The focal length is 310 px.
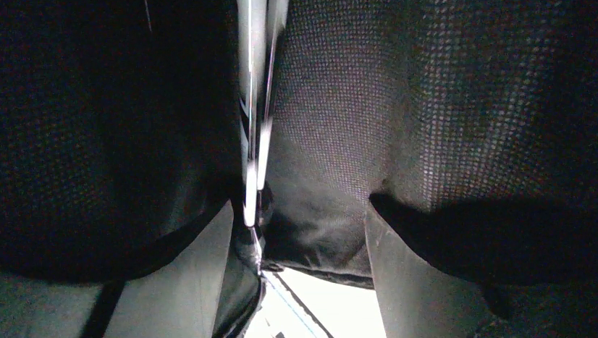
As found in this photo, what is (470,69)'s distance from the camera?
0.077m

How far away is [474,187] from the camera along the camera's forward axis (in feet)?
0.301

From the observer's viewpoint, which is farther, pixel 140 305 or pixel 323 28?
pixel 323 28

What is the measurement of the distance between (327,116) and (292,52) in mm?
28

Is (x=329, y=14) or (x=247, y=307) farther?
(x=247, y=307)

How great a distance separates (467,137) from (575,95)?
0.024 m

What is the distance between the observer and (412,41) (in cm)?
8.4

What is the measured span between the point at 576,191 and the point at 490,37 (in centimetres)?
4.4

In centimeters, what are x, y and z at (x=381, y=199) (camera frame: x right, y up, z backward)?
(3.5, -1.3, -13.3)

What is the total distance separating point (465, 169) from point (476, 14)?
41 millimetres

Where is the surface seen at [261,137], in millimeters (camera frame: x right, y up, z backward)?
(-16, 14, -138)

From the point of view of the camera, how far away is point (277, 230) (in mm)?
203

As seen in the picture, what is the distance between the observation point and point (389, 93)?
103 mm

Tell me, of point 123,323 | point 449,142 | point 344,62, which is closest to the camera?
point 123,323

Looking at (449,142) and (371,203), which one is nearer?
(449,142)

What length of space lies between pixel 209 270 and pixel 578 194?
0.363 feet

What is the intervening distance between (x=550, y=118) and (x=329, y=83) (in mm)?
68

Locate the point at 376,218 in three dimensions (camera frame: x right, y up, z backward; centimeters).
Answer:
(3.1, -2.0, -12.6)

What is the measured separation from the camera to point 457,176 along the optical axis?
0.306 feet

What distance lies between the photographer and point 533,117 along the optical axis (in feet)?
0.247

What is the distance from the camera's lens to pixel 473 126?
0.084 meters

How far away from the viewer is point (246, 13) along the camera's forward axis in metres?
0.100

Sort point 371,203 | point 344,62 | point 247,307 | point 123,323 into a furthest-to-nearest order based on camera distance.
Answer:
point 247,307
point 371,203
point 344,62
point 123,323
